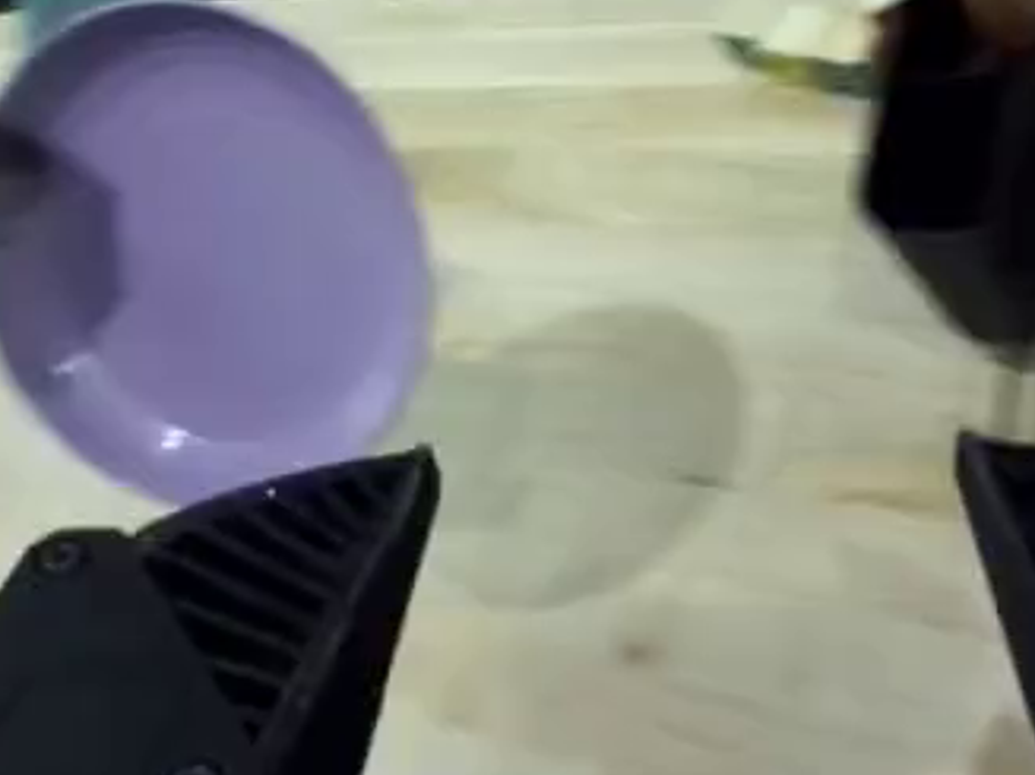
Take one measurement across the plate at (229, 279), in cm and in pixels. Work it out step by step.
Actual span ≈ 16.6 cm
Edges: (63, 437), (300, 45)
Apparent span = √((300 − 63)² + (437 − 45)²) = 458 px
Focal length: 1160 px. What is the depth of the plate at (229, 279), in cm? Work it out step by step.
Distance from the camera = focal length × actual span / apparent span = 1160 × 16.6 / 458 = 42.0 cm
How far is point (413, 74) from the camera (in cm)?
75.8
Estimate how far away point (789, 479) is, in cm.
52.7
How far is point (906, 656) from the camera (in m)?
0.473
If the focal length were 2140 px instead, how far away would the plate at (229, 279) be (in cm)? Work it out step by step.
Distance from the camera = focal length × actual span / apparent span = 2140 × 16.6 / 458 = 77.6 cm
